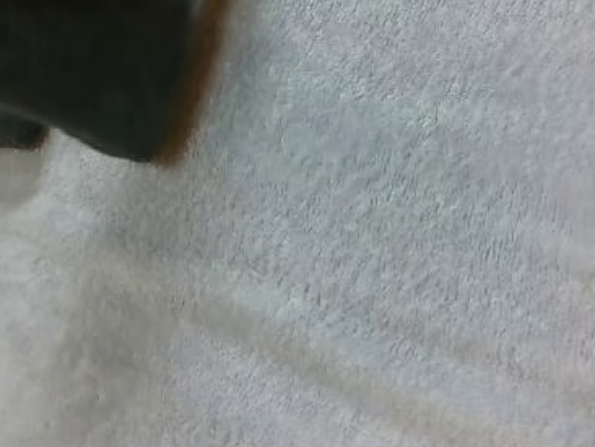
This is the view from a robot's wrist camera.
[request] The point at (134, 93) is less than 40 inches from camera, true? Return a boolean.
[reply] True
[request] Is the point at (446, 347) nearer to the point the photo was taken from than the point at (125, 350)? Return a boolean.
[reply] True
[request] Range to the point at (521, 33) (inches)?
[reply] Approximately 15.7 inches.
[request] The point at (150, 316) and the point at (454, 335): which of them is farther from the lens?
[reply] The point at (150, 316).
[request] what's the real distance the point at (125, 350) to the point at (134, 93)
Give it in inches.
[reply] Approximately 4.7 inches.
[request] Tell me the distance from the camera to the point at (173, 75). Give it in inches.
[reply] Approximately 18.6 inches.
